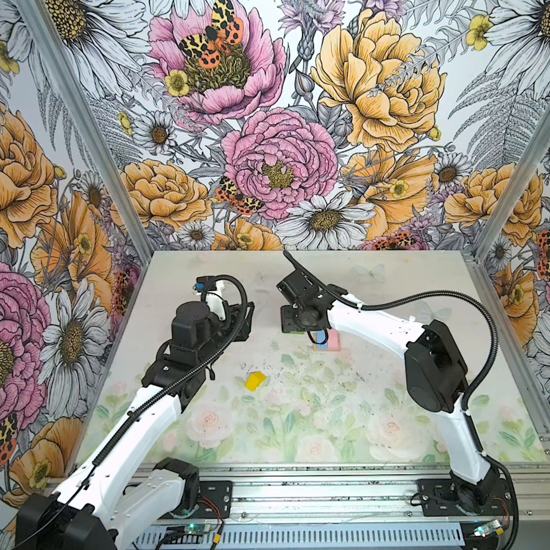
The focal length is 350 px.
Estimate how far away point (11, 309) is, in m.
0.675
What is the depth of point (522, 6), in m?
0.746
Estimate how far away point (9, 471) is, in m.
0.670
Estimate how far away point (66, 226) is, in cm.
83.4
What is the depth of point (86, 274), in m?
0.916
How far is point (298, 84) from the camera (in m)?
0.852
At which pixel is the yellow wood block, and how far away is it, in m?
(257, 378), 0.919 m
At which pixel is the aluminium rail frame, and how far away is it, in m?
(298, 491), 0.788 m
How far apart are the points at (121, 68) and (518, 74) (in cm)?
94.5
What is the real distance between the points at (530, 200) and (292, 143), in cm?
71.2
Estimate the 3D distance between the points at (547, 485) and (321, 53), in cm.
112.1
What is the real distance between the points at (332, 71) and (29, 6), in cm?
63.7
